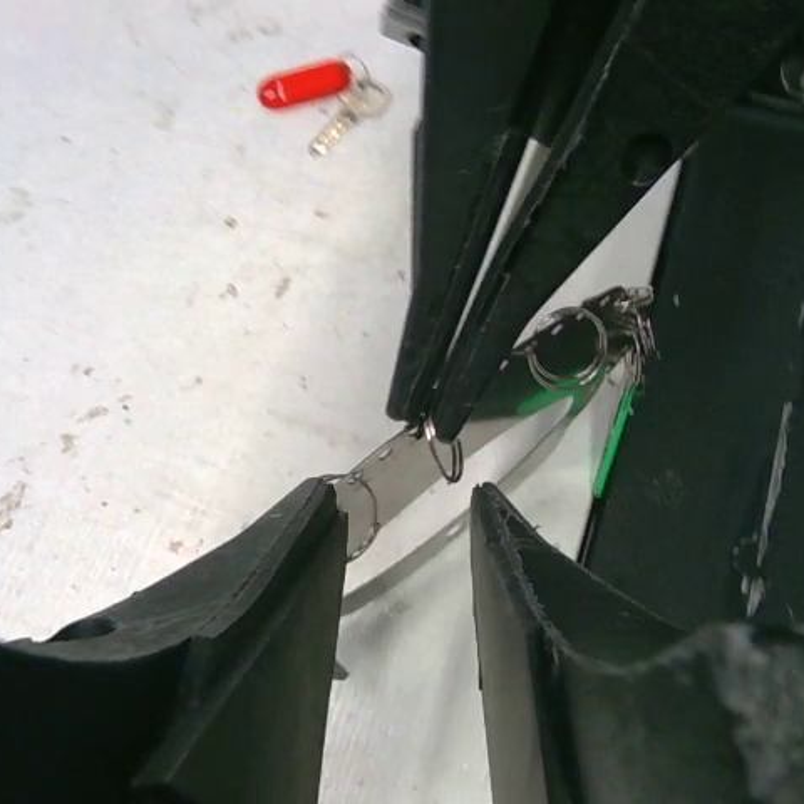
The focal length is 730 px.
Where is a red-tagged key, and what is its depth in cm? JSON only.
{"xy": [319, 79], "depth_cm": 36.6}
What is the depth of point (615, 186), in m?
0.124
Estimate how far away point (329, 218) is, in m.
0.341
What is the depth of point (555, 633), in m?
0.072
